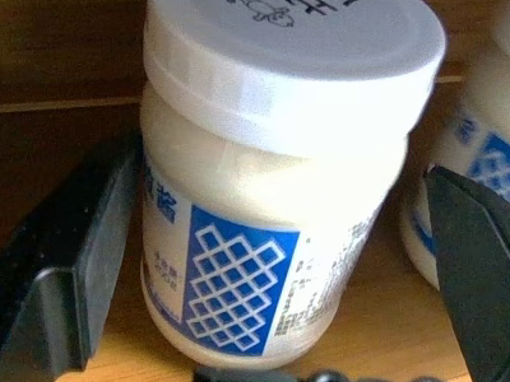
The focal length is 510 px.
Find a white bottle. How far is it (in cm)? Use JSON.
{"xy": [291, 60], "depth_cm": 7.8}
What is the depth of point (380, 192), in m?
0.102
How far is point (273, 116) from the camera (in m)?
0.078
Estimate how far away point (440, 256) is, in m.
0.104
